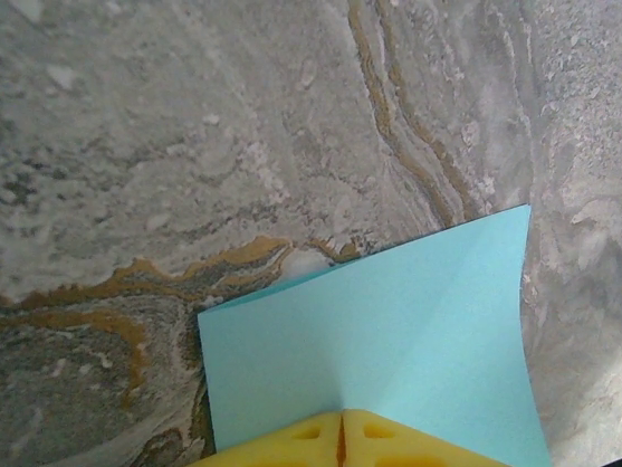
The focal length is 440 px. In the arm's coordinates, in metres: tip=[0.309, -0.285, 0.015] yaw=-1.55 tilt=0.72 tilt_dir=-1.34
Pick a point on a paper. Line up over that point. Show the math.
Paper: pixel (404, 334)
Spot straight below the gripper: (335, 432)
Error right in the image ≈ 0.019 m
Error up in the image ≈ 0.017 m
Image right, in the arm's axes = (cos(yaw), sin(yaw)) = (cos(-1.55), sin(-1.55)) = (0.021, -1.000)
Image up, in the arm's axes = (-sin(yaw), cos(yaw)) = (1.000, 0.021)
Move = error right × image right + error up × image up = 0.019 × (0.021, -1.000) + 0.017 × (1.000, 0.021) = (0.017, -0.019) m
New position = tip + move = (0.309, -0.285) + (0.017, -0.019) = (0.326, -0.304) m
Length of the move = √(0.017² + (-0.019)²) = 0.025 m
Lined up before the move (within 0.02 m)? 0.025 ≥ 0.02, so no
